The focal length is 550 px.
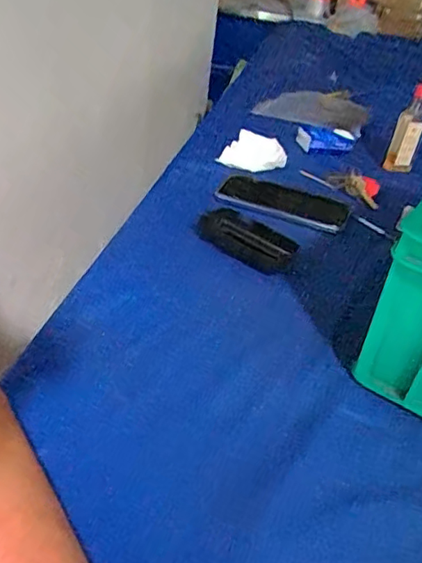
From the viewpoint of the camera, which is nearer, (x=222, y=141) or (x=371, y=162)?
(x=222, y=141)

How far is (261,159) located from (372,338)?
15.18 inches

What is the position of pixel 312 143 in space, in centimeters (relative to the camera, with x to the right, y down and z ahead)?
(15.4, -20.8, 85.0)

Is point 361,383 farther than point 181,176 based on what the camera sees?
No

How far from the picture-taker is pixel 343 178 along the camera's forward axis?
0.749 meters

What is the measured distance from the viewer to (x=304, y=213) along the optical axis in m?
0.671

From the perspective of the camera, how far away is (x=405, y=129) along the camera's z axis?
2.604ft

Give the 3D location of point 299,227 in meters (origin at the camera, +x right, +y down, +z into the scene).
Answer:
(0.101, -0.062, 0.634)

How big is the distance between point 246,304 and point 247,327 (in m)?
0.026

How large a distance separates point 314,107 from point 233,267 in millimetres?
550

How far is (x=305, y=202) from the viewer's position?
690 mm

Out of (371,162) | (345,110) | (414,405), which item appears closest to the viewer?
(414,405)

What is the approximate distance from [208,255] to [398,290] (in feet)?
0.760

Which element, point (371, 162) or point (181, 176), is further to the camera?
point (371, 162)

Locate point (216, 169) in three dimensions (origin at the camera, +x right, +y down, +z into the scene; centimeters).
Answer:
(0.8, -15.4, 77.0)

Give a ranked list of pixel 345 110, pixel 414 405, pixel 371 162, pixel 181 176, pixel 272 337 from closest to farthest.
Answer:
pixel 414 405 → pixel 272 337 → pixel 181 176 → pixel 371 162 → pixel 345 110

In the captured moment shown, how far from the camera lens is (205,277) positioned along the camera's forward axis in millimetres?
573

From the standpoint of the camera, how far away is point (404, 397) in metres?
0.431

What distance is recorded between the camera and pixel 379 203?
0.722 meters

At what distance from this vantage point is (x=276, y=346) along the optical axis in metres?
0.516

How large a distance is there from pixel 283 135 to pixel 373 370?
51.1 cm

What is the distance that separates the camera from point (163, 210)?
66.0 cm

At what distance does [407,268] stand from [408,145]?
1.624 ft
